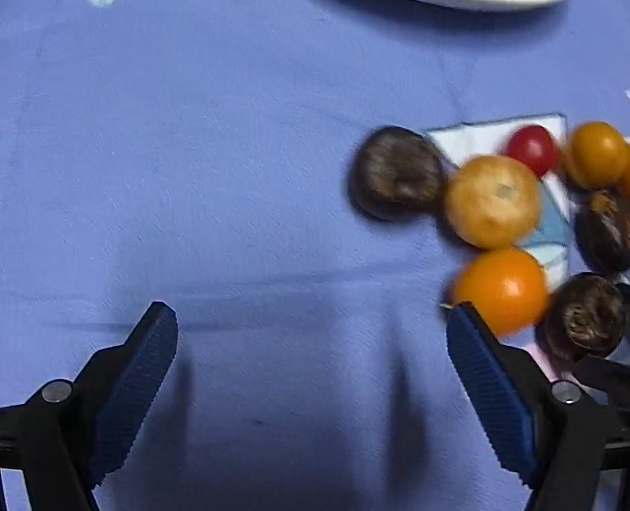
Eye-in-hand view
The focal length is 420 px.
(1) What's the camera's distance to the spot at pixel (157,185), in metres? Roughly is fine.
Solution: 0.18 metres
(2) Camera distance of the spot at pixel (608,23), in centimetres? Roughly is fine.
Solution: 22 centimetres
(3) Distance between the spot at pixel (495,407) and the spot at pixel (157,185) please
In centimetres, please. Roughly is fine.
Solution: 16 centimetres
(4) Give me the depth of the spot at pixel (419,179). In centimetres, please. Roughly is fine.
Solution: 16 centimetres
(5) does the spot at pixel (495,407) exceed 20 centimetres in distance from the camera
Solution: no
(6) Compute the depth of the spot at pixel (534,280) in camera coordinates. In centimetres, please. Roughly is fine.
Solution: 15 centimetres
